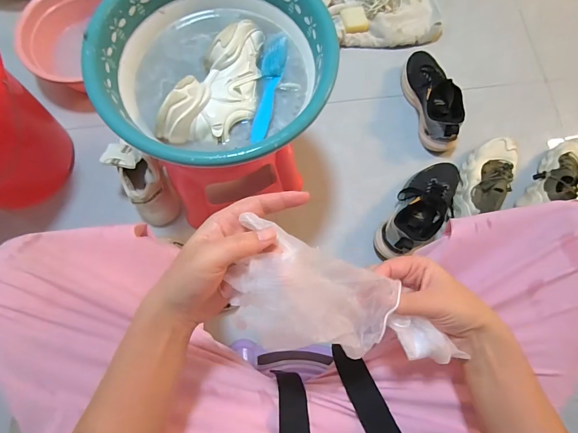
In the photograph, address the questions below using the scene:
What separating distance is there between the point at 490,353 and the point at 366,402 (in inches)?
5.39

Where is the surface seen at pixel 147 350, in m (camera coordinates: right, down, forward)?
(-0.111, 0.105, 0.264)

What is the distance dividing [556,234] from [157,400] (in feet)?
1.39

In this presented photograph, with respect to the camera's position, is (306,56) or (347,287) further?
(306,56)

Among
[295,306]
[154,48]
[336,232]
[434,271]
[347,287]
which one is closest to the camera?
[295,306]

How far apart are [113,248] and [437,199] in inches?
26.49

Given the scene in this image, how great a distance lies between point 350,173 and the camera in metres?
0.88

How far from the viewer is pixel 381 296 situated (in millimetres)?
288

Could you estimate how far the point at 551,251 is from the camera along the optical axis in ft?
1.17

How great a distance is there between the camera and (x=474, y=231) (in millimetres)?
401

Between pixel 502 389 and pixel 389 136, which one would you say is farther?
pixel 389 136

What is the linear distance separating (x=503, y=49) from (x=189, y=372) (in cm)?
114.2

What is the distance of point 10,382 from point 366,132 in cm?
84.0

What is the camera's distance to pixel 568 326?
33.7cm

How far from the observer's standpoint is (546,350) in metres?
0.34

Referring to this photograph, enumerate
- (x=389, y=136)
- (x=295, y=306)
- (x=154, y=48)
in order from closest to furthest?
(x=295, y=306)
(x=154, y=48)
(x=389, y=136)

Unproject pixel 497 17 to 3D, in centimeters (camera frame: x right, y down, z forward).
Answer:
(60.8, -58.1, 98.2)

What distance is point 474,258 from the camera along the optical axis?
39.2 centimetres

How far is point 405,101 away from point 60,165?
90.5 cm

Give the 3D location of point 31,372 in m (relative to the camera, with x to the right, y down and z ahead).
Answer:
(-0.250, 0.152, 0.326)

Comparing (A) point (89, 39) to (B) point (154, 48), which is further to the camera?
(B) point (154, 48)

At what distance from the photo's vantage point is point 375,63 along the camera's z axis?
924 mm

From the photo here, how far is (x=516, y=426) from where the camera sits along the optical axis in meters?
0.28
